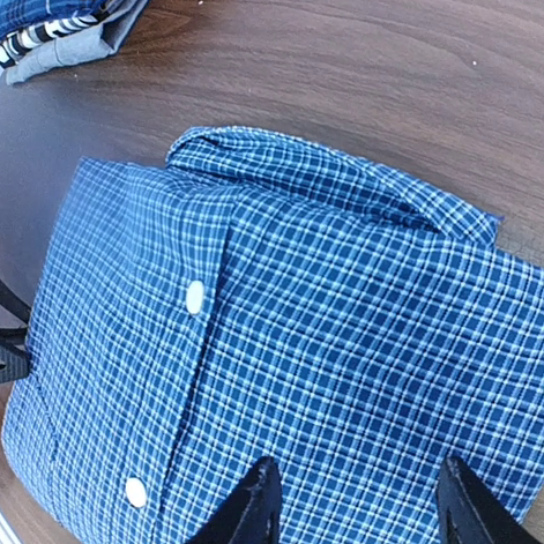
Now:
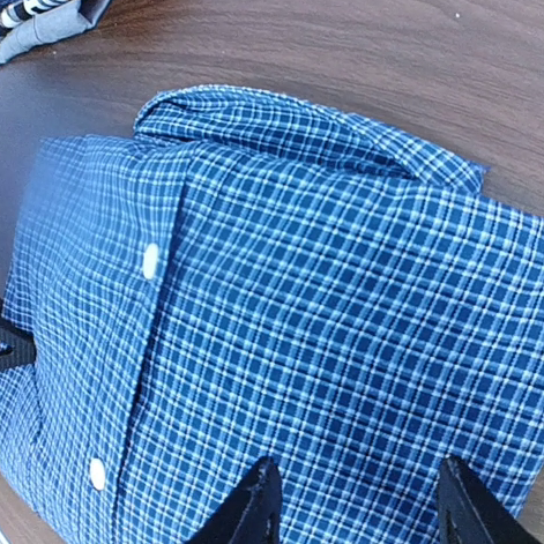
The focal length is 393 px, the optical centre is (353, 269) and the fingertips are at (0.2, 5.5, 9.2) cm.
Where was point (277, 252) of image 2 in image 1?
[318, 296]
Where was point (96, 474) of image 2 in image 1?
[134, 492]
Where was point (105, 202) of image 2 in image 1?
[148, 236]
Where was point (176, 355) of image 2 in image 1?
[220, 384]
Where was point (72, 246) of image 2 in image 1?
[113, 272]
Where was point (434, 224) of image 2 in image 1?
[457, 275]
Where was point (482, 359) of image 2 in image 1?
[495, 393]
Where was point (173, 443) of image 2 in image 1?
[216, 463]
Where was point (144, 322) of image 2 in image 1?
[191, 354]
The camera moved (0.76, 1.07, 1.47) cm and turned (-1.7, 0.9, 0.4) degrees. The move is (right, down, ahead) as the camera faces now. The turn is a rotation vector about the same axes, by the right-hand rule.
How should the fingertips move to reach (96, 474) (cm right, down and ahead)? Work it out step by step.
Same point in image 1: (134, 492)
Lens distortion: too large to triangulate
Depth: about 11.6 cm
Right of the camera: about -10.1 cm
Down from the camera: about 8.0 cm
Offset = (right, down, depth) - fingertips = (-10.1, 8.0, 11.6) - (0.2, 5.5, 9.2) = (-10.3, 2.5, 2.4) cm
Between the fingers? no
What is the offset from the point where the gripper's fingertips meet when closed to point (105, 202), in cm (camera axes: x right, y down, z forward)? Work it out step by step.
Same point in image 1: (148, 236)
Lens distortion: too large to triangulate
Depth: about 14.1 cm
Right of the camera: about -10.4 cm
Down from the camera: about -2.8 cm
Offset = (right, down, depth) - fingertips = (-10.4, -2.8, 14.1) - (0.2, 5.5, 9.2) = (-10.6, -8.3, 4.9) cm
Between the fingers? no
